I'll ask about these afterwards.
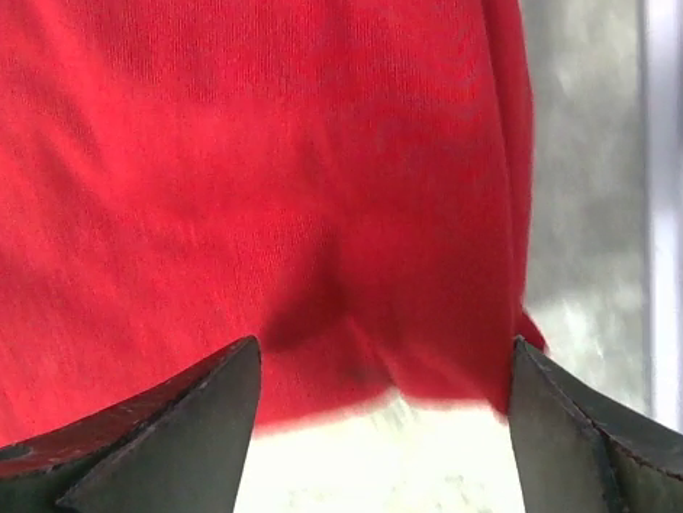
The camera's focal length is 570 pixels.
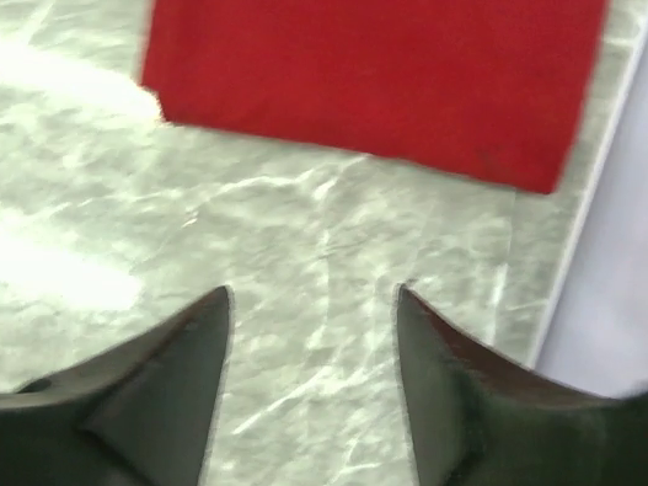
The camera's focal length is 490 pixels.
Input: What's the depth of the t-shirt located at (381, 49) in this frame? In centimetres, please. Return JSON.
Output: {"value_cm": 30}
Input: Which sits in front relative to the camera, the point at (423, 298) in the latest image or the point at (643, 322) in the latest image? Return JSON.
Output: {"value": "point at (643, 322) in the latest image"}
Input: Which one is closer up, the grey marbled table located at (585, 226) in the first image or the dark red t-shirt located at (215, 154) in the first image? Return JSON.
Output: {"value": "dark red t-shirt"}
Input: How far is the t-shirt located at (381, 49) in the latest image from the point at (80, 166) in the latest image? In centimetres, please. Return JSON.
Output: {"value_cm": 21}
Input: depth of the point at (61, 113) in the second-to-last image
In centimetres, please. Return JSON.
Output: {"value_cm": 15}
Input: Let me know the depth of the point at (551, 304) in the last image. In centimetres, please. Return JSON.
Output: {"value_cm": 35}
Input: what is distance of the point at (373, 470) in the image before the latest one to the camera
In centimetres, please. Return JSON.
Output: {"value_cm": 21}
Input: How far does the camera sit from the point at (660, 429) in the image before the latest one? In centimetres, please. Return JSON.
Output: {"value_cm": 8}
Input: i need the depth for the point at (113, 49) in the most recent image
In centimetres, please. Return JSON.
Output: {"value_cm": 32}
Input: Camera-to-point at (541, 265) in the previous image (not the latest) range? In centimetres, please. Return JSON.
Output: {"value_cm": 17}
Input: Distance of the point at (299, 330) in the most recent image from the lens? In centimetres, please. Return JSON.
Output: {"value_cm": 34}
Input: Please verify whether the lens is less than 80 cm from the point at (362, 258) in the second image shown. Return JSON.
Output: {"value": true}
